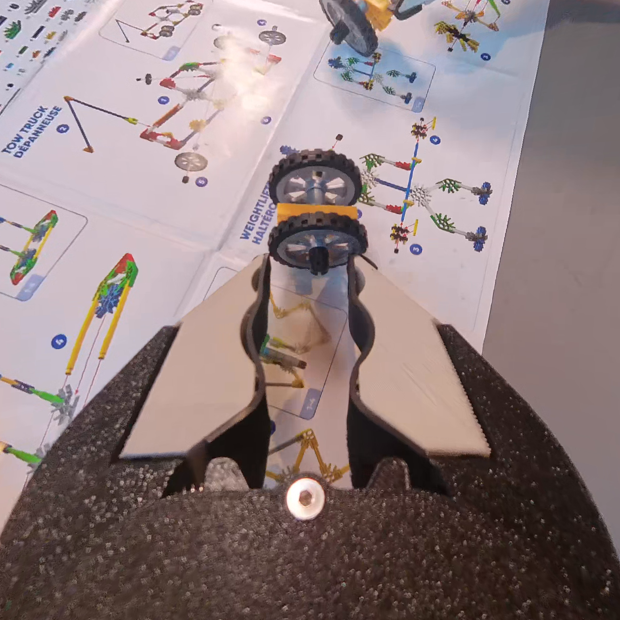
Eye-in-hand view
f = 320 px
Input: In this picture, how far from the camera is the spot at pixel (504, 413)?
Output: approximately 7.1 centimeters
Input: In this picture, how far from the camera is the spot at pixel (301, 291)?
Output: approximately 16.7 centimeters
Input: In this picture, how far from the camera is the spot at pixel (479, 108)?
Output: approximately 20.3 centimeters
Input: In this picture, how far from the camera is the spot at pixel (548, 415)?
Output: approximately 15.6 centimeters
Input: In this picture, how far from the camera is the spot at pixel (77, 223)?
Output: approximately 17.1 centimeters
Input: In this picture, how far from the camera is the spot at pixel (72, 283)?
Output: approximately 16.3 centimeters
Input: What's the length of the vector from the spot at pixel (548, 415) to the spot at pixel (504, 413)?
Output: approximately 11.4 centimeters
